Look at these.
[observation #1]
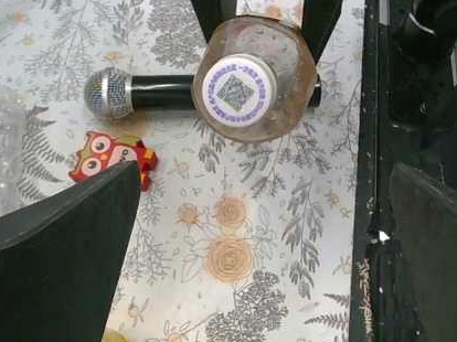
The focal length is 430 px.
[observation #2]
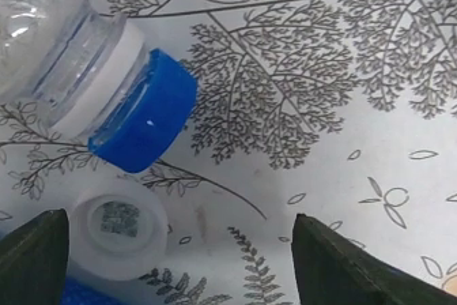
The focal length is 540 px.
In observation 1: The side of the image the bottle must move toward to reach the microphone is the left.
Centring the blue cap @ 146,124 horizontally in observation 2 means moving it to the right.
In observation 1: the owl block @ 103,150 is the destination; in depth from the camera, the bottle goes farther
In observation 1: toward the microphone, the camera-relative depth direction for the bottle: farther
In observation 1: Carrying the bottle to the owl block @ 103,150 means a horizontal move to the left in the frame.
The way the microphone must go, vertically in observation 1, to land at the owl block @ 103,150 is down.
